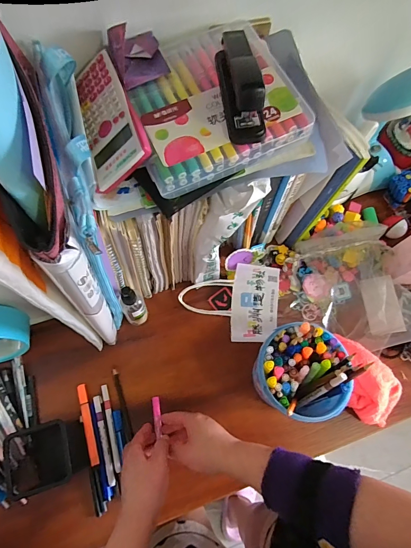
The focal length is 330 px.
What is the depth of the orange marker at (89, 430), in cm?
53.0
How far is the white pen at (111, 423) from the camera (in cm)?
53.3
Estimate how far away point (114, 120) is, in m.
0.36
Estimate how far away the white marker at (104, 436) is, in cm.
52.3
